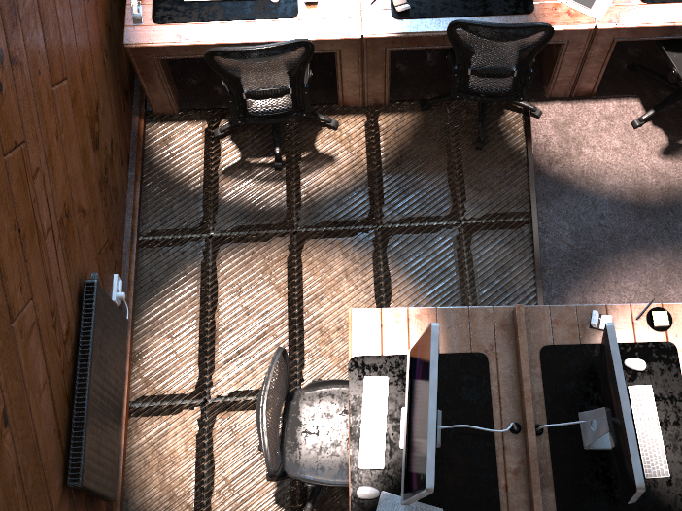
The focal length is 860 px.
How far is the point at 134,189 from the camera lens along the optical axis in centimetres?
538

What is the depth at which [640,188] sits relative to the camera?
5.34 meters

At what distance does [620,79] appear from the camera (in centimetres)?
568

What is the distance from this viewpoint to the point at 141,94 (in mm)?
5661

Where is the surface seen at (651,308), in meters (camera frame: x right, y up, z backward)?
(1.57, -0.27, -4.27)

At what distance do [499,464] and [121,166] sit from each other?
2854 mm

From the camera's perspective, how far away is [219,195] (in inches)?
214

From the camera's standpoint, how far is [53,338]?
13.1 feet

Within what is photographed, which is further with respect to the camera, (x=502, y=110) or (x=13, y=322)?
(x=502, y=110)

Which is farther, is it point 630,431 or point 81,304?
point 81,304

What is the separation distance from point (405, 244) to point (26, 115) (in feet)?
7.69

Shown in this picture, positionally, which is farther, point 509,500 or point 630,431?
point 509,500

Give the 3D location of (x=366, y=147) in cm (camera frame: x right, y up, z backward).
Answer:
(17, 70, -554)

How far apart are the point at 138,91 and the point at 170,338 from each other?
5.48ft

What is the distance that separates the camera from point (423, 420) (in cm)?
363

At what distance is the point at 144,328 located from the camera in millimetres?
5114

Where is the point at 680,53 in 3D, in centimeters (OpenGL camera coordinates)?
(209, 124, -519)

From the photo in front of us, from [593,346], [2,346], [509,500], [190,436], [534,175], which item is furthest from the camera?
[534,175]

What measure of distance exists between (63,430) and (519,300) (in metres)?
2.61

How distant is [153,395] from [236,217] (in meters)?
1.19

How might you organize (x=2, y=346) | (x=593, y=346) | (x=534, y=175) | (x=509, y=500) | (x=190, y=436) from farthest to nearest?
(x=534, y=175), (x=190, y=436), (x=593, y=346), (x=509, y=500), (x=2, y=346)

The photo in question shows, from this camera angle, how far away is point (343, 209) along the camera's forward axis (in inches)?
211

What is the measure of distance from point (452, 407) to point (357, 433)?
1.54 ft
